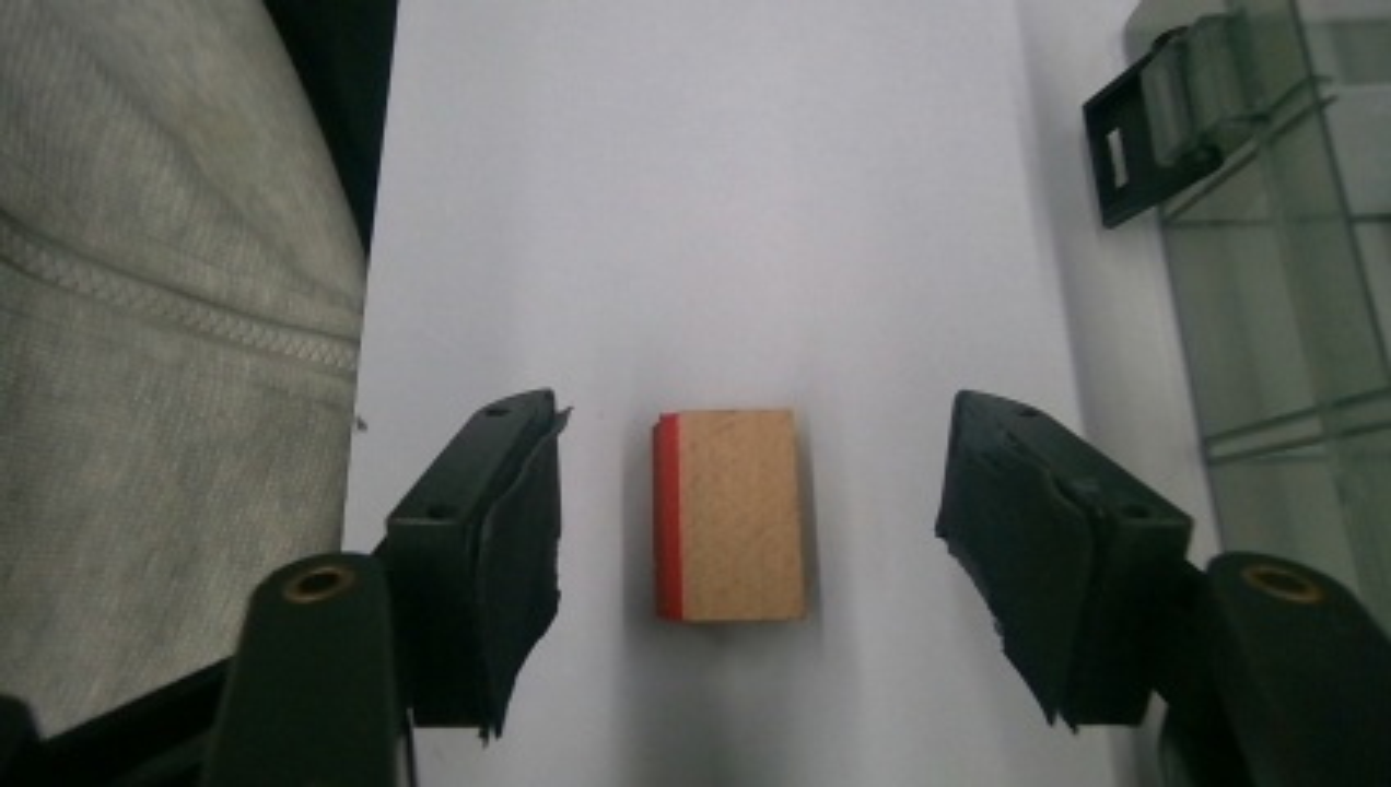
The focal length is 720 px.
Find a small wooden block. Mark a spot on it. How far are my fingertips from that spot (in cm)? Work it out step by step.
Where the fingertips would meet: at (750, 435), depth ≈ 11.2 cm
Small wooden block: at (726, 539), depth ≈ 11.9 cm
Forward = object depth - fingertip depth = 11.9 - 11.2 = 0.7 cm
Right of the fingertips ≈ -0.3 cm
Down from the fingertips ≈ 1.8 cm
Distance = sqrt(forward^2 + right^2 + down^2) = sqrt(0.7^2 + (-0.3)^2 + 1.8^2) = 2.0 cm
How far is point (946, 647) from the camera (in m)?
0.13
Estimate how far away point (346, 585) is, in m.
0.06
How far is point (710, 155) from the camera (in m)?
0.15
